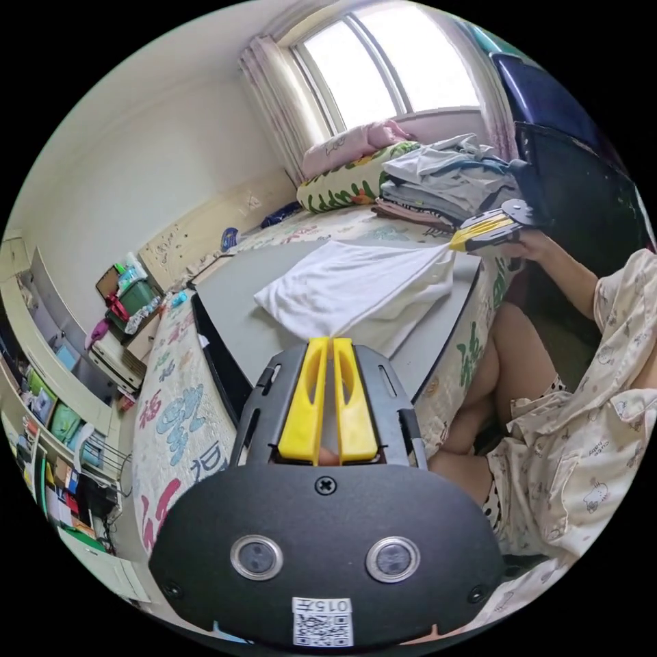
Prompt: Tell me which of the spot at pixel [246, 191] and the spot at pixel [170, 233] sits nearer to the lens.
Response: spot at pixel [170, 233]

Prompt: Tell me which of the spot at pixel [230, 256] and the spot at pixel [378, 226] sits nearer to the lens.
Response: spot at pixel [378, 226]

Prompt: Tell me which of the spot at pixel [220, 231] and the spot at pixel [452, 191] sits nearer to the lens.
Response: spot at pixel [452, 191]

Prompt: the depth at the spot at pixel [352, 219], in metres?
Response: 1.25

